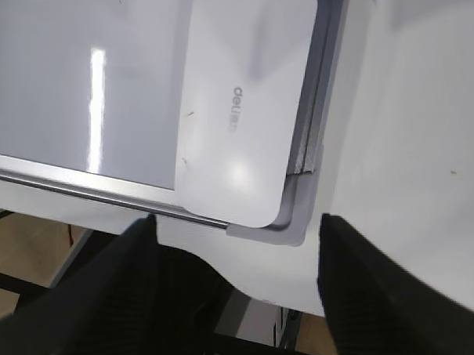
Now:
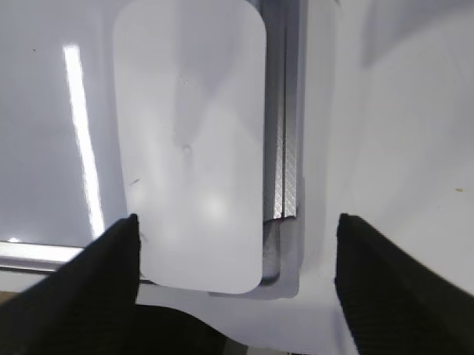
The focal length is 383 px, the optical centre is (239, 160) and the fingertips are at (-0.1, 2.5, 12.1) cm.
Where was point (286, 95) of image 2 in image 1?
[320, 73]
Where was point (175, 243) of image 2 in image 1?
[209, 178]
